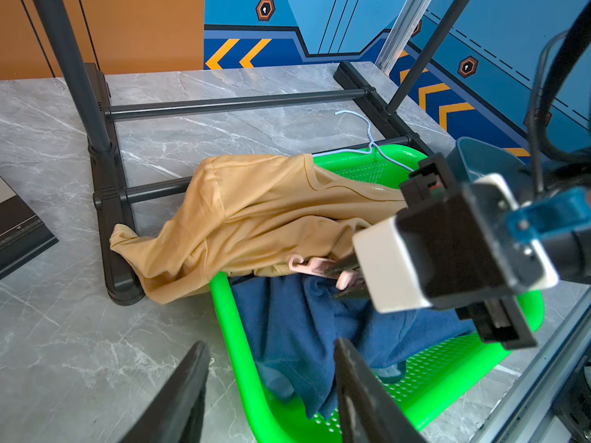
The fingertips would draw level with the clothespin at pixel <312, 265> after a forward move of 11 centimeters.
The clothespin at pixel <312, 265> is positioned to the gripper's right.
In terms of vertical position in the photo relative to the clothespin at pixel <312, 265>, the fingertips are further down.
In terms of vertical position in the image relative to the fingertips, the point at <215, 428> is further down.
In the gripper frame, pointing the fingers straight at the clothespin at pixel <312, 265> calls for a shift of 3 centimeters right and 5 centimeters down.
